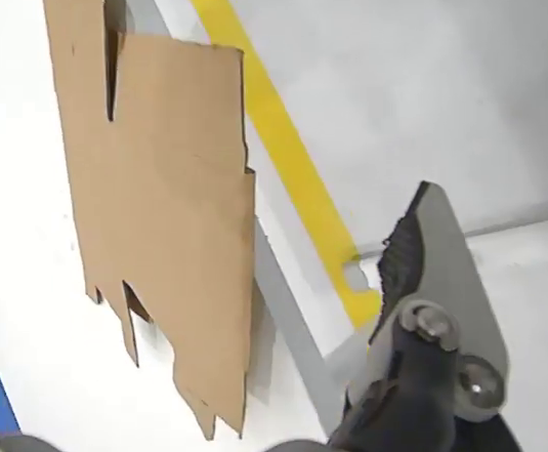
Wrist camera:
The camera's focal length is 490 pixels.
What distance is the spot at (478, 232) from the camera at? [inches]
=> 32.6 in
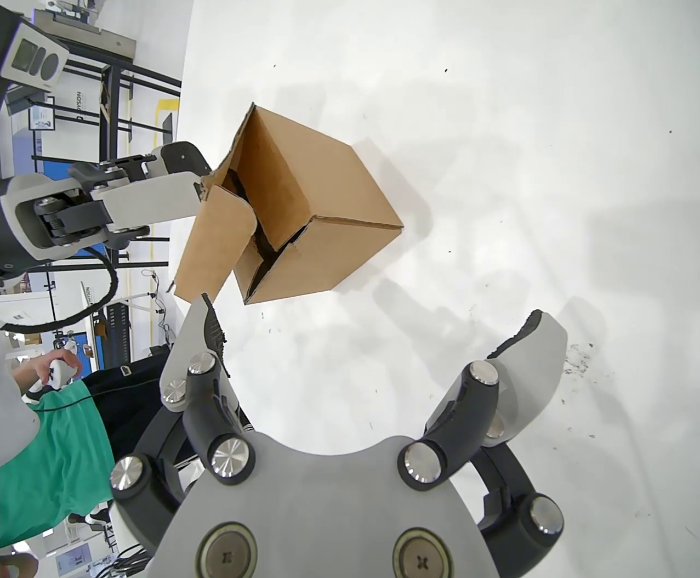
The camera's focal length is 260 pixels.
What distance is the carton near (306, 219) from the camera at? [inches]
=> 4.7 in
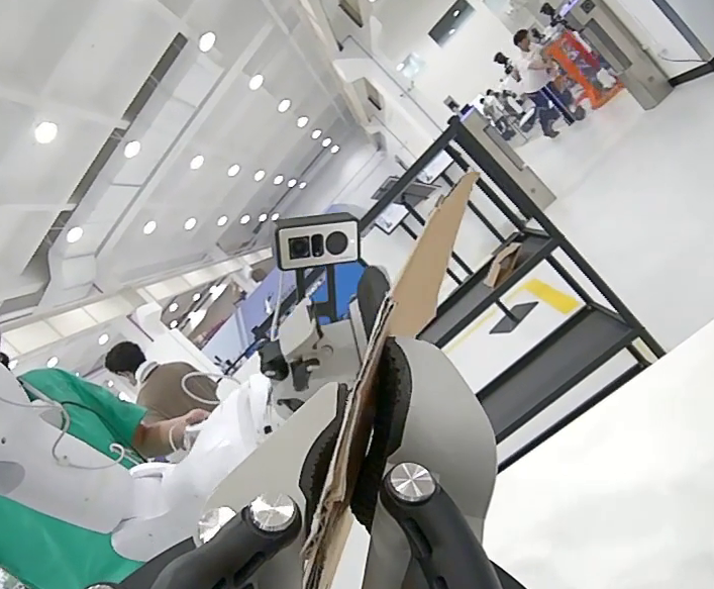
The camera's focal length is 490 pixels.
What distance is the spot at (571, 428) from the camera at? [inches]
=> 24.3 in
